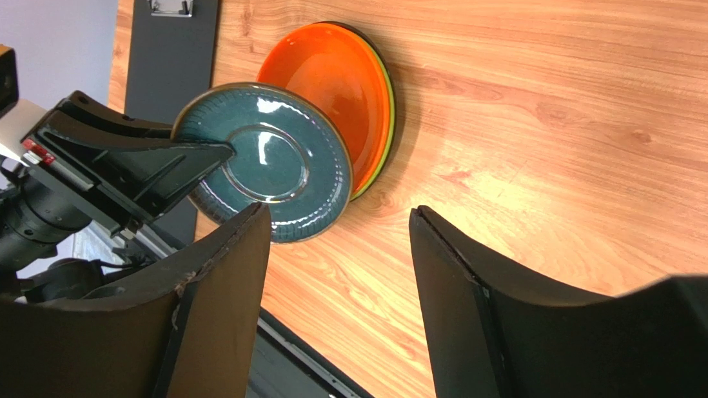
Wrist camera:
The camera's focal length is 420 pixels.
Relative to the end effector, the orange round plate near x=322, y=64 falls on the left.
The orange round plate near x=322, y=64 has a depth from the camera of 14.1 inches.
With the gripper as reference, the dark teal-black round plate near x=287, y=171 sits to the left.
Depth-wise, along the approach, the dark teal-black round plate near x=287, y=171 lies in front of the fingers by 4.5 inches.
